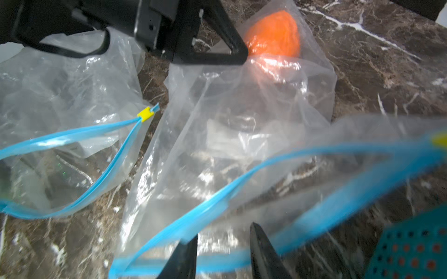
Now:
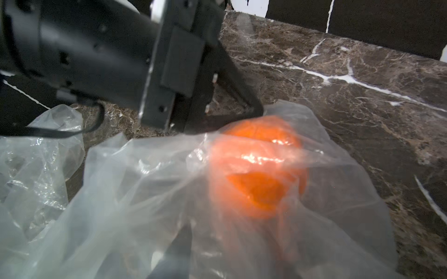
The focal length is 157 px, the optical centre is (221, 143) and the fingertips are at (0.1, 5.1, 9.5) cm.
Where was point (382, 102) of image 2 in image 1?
[376, 46]
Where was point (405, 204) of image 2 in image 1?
[366, 107]
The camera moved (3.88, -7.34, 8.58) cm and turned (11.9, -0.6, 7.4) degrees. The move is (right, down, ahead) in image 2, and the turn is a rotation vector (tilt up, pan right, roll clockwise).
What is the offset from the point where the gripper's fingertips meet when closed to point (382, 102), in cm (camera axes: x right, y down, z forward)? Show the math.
Match in image 1: (376, 46)
Lens distortion: small, but non-square pixels can throw off triangulation
Estimated depth ≈ 18.3 cm
Right of the camera ≈ 18.9 cm
Down from the camera ≈ -4.5 cm
Offset = (right, down, depth) - fingertips = (18.9, -4.5, 18.3) - (0.1, 5.1, 9.5) = (18.8, -9.6, 8.8) cm
Between the fingers? no
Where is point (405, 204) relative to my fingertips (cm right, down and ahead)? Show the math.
Match in image 1: (366, 107)
Lens distortion: small, but non-square pixels can throw off triangulation
Estimated depth ≈ 13.0 cm
Right of the camera ≈ 15.4 cm
Down from the camera ≈ 4.7 cm
Offset = (right, down, depth) - fingertips = (15.4, 4.7, 13.0) - (0.1, 5.1, 9.5) = (15.3, -0.4, 3.5) cm
Between the fingers? no
